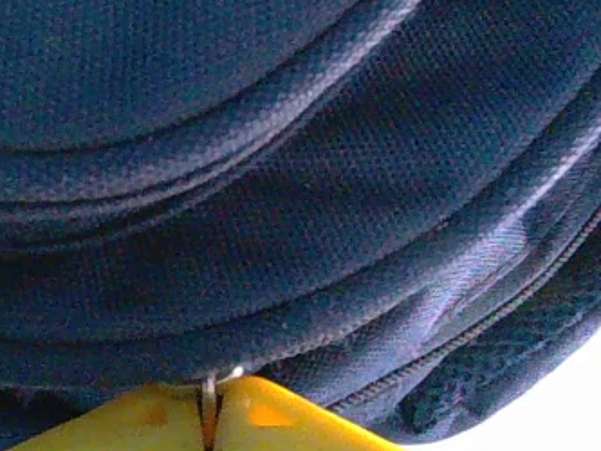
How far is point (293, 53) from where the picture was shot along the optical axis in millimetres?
79

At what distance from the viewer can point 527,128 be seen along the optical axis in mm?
98

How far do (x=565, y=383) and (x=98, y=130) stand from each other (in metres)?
0.23

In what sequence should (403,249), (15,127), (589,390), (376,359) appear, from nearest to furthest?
(15,127) < (403,249) < (376,359) < (589,390)

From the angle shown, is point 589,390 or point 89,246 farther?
point 589,390

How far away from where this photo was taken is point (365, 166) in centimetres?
9.4

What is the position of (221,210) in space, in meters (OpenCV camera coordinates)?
(-0.010, -0.002, 0.091)

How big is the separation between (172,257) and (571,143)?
5.5cm

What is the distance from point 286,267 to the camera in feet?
0.29

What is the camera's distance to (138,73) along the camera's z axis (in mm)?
74

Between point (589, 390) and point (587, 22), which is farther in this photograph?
point (589, 390)

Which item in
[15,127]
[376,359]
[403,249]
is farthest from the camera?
[376,359]

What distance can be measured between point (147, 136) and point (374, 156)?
3.4 centimetres

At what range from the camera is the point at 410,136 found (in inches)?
3.79

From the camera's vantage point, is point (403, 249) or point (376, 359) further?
point (376, 359)

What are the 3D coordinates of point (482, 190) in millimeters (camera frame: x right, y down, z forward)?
(23, -5, 96)

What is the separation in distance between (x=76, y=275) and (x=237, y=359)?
22mm

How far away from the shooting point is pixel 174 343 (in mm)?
84

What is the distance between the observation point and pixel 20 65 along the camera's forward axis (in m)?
0.07

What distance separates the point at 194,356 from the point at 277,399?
11 millimetres

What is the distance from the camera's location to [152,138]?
0.07m

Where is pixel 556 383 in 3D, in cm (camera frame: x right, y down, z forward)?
(8.7, 5.4, 26.3)
